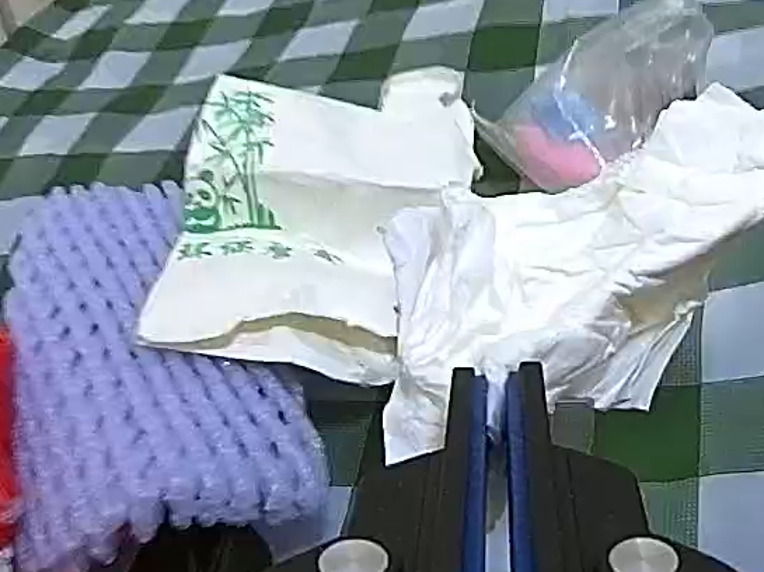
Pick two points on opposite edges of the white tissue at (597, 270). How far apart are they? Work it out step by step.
Real size ≈ 4.1 cm
Opposite edges: (566, 191), (650, 400)
Apparent size = √((650 - 566)² + (400 - 191)²) = 225 px
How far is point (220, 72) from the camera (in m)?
0.386
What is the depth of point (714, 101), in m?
0.161
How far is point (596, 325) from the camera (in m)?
0.134
